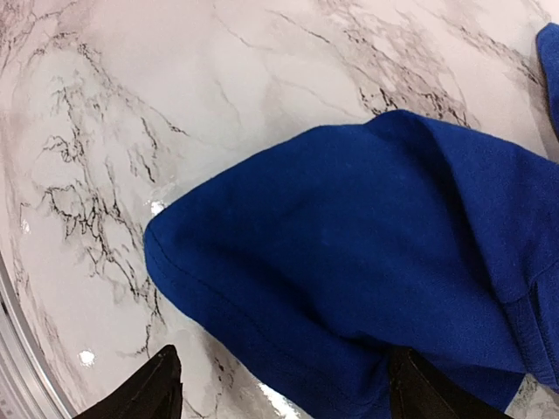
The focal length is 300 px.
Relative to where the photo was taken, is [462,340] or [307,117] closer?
[462,340]

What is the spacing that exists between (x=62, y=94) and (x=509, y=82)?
218 millimetres

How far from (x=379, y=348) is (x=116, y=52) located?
172 mm

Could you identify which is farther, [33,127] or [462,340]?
[33,127]

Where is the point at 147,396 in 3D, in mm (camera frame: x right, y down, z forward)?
(-37, 53, 66)

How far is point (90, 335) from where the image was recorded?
0.376 ft

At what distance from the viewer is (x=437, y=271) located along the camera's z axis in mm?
85

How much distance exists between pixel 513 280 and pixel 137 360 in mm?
151

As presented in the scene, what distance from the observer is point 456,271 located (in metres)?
0.085

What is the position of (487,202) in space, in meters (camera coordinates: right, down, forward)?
(0.065, -0.002, 0.078)

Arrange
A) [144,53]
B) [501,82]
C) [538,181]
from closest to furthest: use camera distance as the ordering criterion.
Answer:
[538,181], [501,82], [144,53]

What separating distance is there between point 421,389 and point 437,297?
0.099 feet

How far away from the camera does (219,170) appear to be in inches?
4.27

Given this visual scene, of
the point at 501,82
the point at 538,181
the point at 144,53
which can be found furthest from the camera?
the point at 144,53

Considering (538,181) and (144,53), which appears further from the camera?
(144,53)

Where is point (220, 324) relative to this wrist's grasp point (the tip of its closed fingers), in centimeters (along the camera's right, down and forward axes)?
(-2.2, -1.3, 0.3)

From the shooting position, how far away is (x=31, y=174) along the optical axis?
0.123 metres

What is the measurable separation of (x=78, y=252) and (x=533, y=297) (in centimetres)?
18.4

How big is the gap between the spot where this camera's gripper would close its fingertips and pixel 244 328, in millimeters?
18

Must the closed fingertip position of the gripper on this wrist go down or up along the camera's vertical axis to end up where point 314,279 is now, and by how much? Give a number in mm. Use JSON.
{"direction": "up", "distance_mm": 29}

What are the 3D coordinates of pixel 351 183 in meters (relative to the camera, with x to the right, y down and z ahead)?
(0.022, -0.008, 0.092)

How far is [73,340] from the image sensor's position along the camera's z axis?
116mm

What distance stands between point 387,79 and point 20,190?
0.637 ft

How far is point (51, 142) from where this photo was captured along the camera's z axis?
0.400 ft

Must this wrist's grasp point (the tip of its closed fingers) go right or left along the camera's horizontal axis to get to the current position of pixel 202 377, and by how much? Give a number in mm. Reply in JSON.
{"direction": "left", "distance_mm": 34}

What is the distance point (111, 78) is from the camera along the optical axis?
0.387 feet

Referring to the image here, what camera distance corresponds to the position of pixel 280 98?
0.107m
